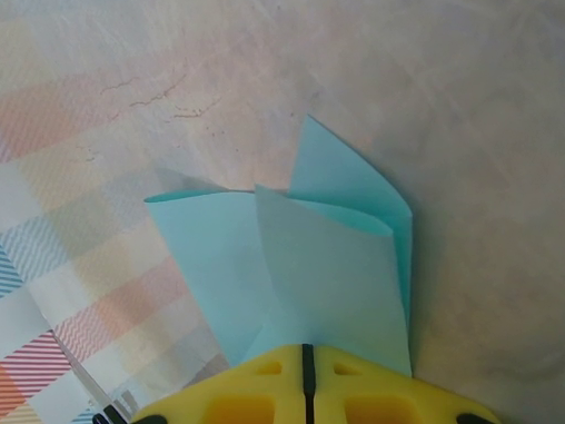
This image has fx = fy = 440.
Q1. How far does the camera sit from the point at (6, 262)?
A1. 64.7 cm

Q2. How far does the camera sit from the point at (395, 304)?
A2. 6.6 cm

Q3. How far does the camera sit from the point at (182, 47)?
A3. 7.6 cm

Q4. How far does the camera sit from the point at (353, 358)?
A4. 8.1 cm

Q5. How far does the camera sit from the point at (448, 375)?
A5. 6.7 cm

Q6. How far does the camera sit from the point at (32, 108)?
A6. 16.3 cm

